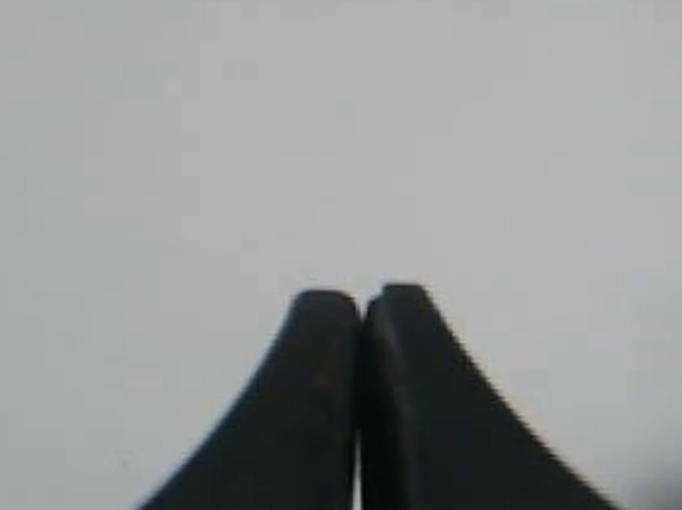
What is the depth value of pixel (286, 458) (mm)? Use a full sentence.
In this image, the depth of pixel (286, 458) is roughly 86 mm.

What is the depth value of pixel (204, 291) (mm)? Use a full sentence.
In this image, the depth of pixel (204, 291) is roughly 387 mm.

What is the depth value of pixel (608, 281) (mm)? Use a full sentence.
In this image, the depth of pixel (608, 281) is roughly 411 mm.

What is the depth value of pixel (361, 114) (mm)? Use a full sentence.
In this image, the depth of pixel (361, 114) is roughly 468 mm.

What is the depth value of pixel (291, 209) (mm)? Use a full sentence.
In this image, the depth of pixel (291, 209) is roughly 422 mm.

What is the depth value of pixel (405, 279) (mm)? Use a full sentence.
In this image, the depth of pixel (405, 279) is roughly 403 mm.

